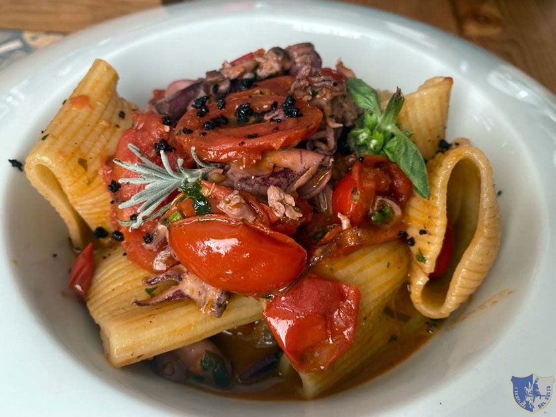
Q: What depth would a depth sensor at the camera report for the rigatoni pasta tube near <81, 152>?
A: 8.4 inches
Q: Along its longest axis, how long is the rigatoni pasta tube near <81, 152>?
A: 2.3 inches
